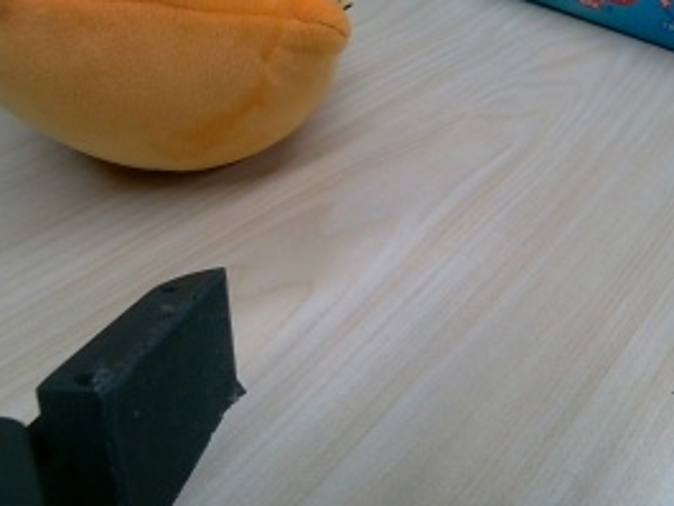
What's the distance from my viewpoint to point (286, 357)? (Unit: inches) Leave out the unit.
6.3

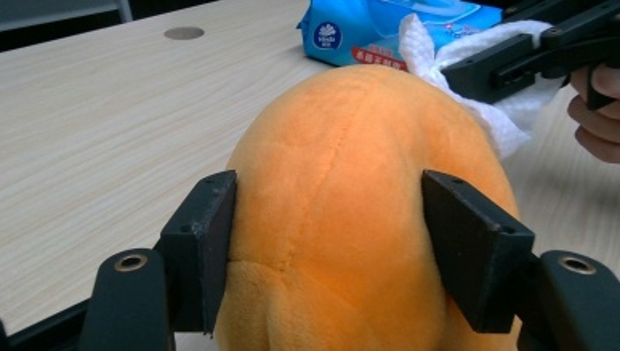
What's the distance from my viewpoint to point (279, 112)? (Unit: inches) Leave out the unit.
3.9

